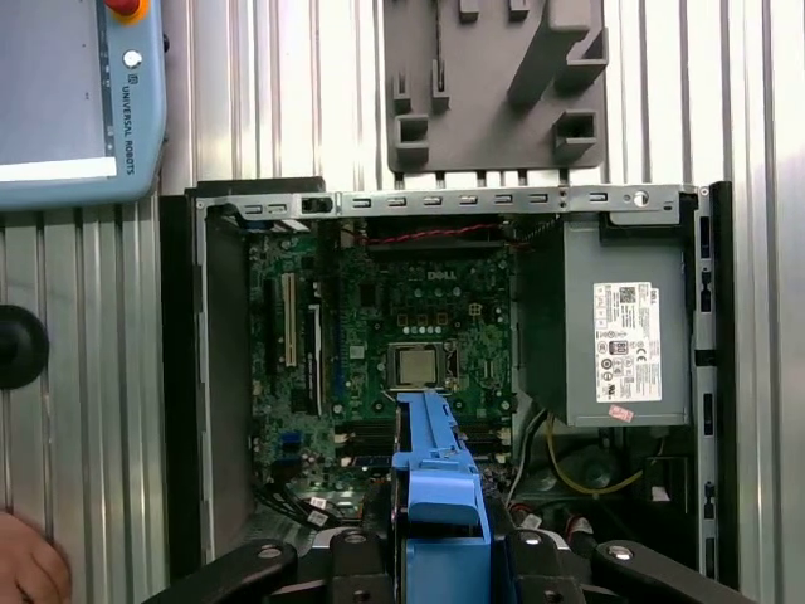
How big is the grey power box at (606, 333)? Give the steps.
Physical size ≈ 12.7 cm
Edge pixels: (606, 228), (606, 424)
Size in pixels = 424 - 228 = 196 px
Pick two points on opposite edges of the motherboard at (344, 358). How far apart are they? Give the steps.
Physical size ≈ 24.1 cm
Edge pixels: (251, 360), (509, 355)
Size in pixels = sqrt((509 - 251)^2 + (360 - 355)^2) = 258 px
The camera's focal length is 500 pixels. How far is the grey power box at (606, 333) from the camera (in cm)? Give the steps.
Depth = focal length * physical size / size in pixels = 500 * 12.7 / 196 = 32.4 cm
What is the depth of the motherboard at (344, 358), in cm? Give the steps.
Depth = focal length * physical size / size in pixels = 500 * 24.1 / 258 = 46.7 cm
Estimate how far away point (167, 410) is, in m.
0.311
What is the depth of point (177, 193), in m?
0.483
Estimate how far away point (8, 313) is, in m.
0.480
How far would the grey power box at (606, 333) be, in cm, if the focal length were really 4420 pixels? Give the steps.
Depth = focal length * physical size / size in pixels = 4420 * 12.7 / 196 = 286.4 cm
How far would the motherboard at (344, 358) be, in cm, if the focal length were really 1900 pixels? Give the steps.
Depth = focal length * physical size / size in pixels = 1900 * 24.1 / 258 = 177.5 cm
